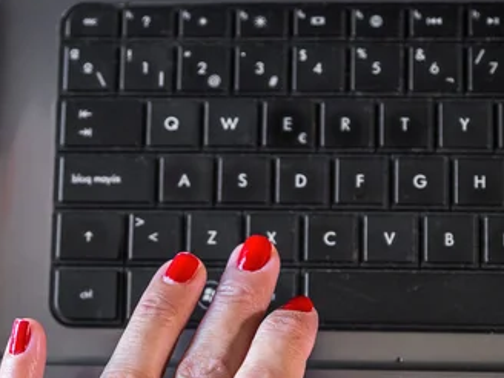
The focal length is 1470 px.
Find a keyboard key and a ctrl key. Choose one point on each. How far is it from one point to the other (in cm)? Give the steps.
Keyboard key: pixel (106, 179), depth ≈ 47.3 cm
Ctrl key: pixel (86, 295), depth ≈ 47.0 cm
Difference across the image ≈ 3.8 cm
Depth difference = 47.3 - 47.0 = 0.3 cm
Straight-line distance = √(difference across the image² + depth difference²) = √(3.8² + 0.3²) = 3.8 cm
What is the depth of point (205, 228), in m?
0.470
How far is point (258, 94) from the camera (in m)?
0.474
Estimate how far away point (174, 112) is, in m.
0.475
